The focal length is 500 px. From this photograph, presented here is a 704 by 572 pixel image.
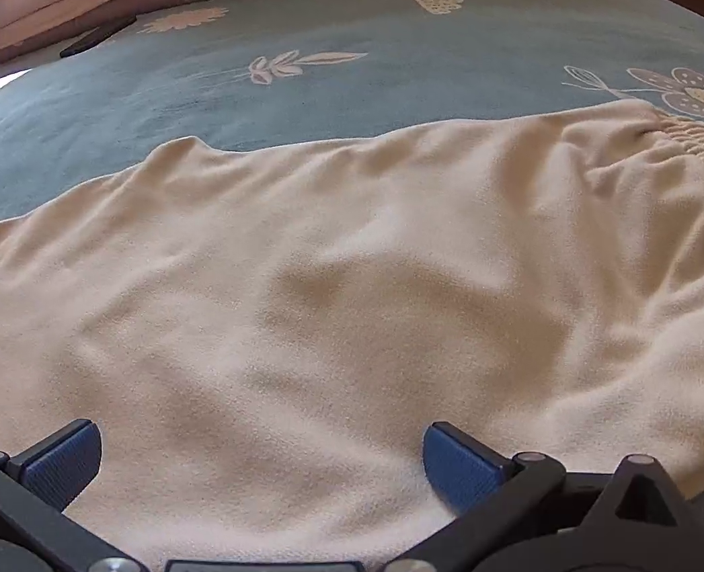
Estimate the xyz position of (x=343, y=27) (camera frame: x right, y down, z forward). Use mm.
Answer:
(0, -291, 515)

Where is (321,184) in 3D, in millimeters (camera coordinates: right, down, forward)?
(-15, -51, 250)

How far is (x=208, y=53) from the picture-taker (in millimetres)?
508

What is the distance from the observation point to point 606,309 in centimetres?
17.4

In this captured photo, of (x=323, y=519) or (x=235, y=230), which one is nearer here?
(x=323, y=519)

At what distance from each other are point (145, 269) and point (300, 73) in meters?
0.27

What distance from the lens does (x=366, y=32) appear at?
492mm

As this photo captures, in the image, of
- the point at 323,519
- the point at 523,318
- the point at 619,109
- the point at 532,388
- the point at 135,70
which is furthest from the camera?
the point at 135,70

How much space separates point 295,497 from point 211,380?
0.190 ft

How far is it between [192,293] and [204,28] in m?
0.56

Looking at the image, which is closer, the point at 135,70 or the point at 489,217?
the point at 489,217

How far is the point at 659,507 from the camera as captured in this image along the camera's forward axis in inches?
2.74

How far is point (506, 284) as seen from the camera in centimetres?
18.7

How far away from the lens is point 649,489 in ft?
0.24

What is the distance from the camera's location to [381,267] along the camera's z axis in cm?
19.8

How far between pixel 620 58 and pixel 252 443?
506mm

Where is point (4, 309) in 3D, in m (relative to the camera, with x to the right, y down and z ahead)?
(-0.178, 0.011, 0.214)

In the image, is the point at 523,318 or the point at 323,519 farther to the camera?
the point at 523,318

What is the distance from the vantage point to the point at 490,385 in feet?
0.52

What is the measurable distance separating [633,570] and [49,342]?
22.3 centimetres

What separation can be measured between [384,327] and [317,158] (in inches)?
4.93

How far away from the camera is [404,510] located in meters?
0.12

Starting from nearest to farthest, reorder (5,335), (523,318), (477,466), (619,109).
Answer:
(477,466) → (523,318) → (5,335) → (619,109)
